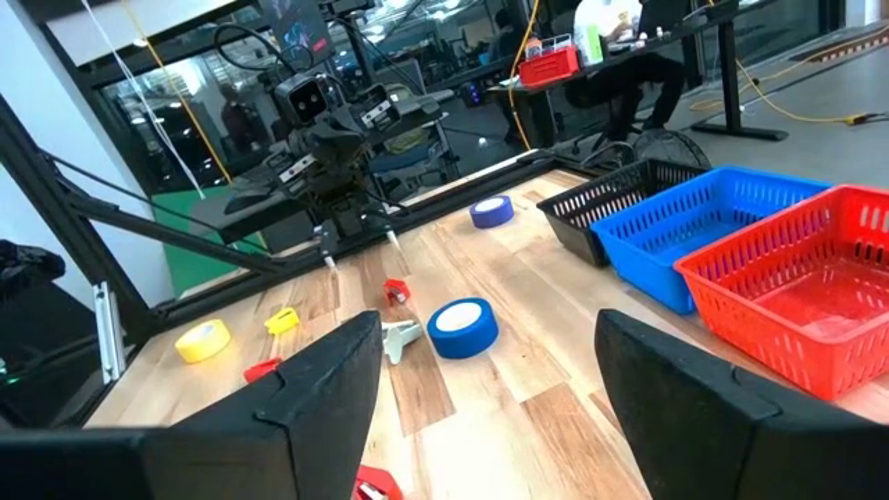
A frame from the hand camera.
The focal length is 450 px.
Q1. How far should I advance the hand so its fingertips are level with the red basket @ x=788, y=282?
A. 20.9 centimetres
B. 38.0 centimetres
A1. A

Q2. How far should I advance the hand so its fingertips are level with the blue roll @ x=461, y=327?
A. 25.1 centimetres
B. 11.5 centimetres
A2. A

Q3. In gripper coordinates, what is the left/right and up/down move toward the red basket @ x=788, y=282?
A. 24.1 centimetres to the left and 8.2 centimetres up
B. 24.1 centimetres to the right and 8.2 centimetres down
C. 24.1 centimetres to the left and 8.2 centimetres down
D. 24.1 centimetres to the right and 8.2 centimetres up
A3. B

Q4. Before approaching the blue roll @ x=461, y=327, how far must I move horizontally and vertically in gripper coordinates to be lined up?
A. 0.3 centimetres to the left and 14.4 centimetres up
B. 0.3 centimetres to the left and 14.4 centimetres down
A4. B

